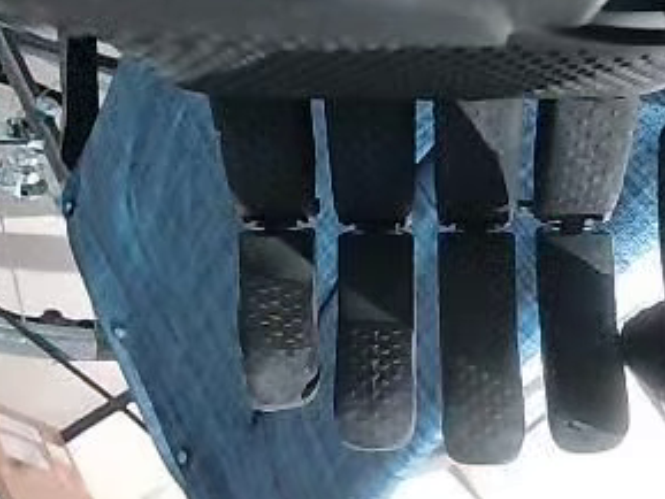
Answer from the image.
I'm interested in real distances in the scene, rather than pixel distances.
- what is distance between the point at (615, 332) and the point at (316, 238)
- 6.3 cm.
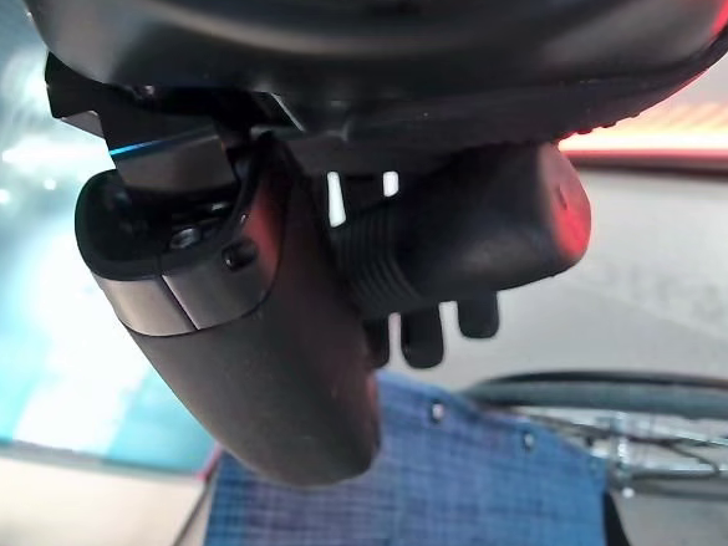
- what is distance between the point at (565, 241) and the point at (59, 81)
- 9.1 cm.
